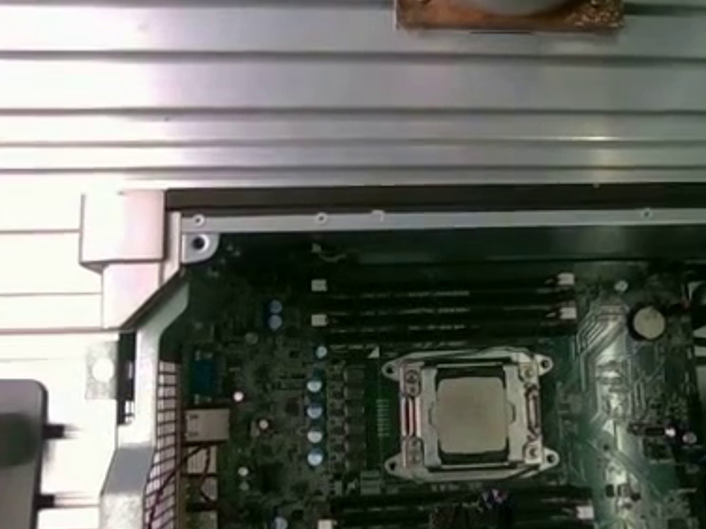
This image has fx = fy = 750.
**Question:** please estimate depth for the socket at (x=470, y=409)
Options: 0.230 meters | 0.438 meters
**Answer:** 0.438 meters

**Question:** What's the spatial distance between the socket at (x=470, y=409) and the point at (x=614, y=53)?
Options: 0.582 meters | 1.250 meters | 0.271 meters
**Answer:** 0.271 meters

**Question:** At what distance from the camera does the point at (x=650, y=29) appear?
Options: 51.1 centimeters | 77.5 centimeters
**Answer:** 51.1 centimeters

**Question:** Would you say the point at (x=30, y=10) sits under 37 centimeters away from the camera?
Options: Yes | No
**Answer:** No

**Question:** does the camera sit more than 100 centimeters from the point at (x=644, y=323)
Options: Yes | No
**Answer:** No

